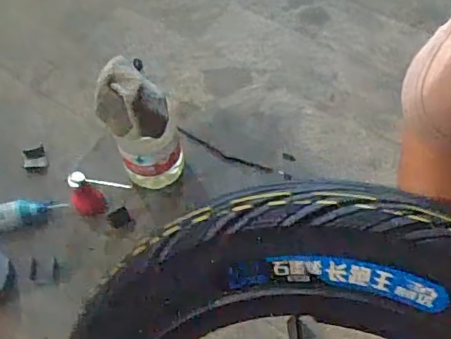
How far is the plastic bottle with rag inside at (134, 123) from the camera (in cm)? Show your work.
Endpoints: (108, 61), (172, 184)
True span ≈ 32.6 cm
Span in pixels = sqrt((172 - 108)^2 + (184 - 61)^2) = 139 px
Focal length ≈ 540 px
Depth = focal length * true span / span in pixels = 540 * 32.6 / 139 = 126.6 cm
